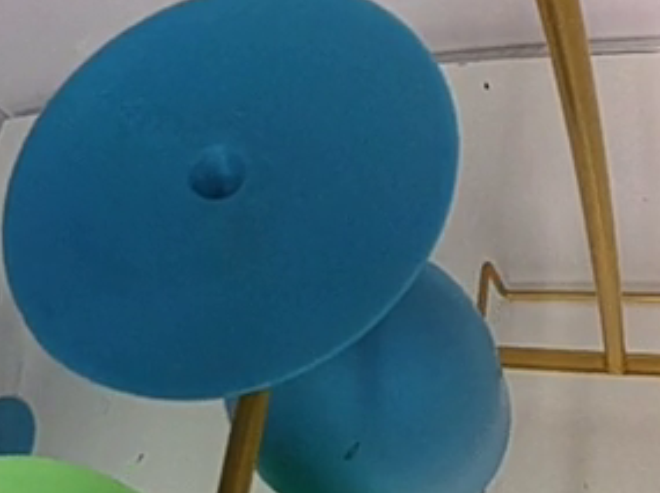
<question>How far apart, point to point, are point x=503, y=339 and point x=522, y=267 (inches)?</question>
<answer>1.8 inches</answer>
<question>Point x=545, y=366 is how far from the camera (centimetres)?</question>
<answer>39.2 centimetres</answer>
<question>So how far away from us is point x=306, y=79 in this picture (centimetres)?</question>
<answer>12.6 centimetres</answer>
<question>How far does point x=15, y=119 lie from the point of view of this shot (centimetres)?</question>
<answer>76.1 centimetres</answer>
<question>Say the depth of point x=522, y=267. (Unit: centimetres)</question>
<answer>47.3 centimetres</answer>
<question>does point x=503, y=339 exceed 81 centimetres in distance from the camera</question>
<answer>Nope</answer>
